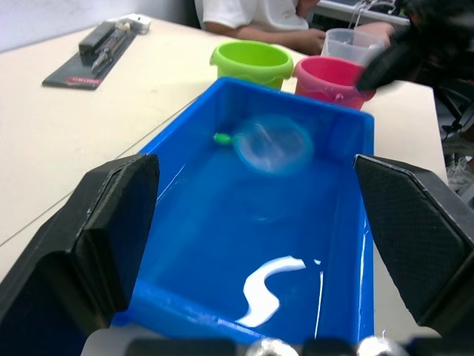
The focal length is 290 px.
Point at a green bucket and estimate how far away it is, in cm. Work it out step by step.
Pixel: (265, 72)
Edges: (213, 54), (293, 70)
Size in the image = √((293 - 213)² + (70 - 54)²) = 82 px
True size ≈ 11.0 cm
Distance = focal length × true size / size in the image = 290 × 11.0 / 82 = 38.9 cm
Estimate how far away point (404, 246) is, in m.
0.071
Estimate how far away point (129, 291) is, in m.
0.072
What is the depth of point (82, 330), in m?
0.062
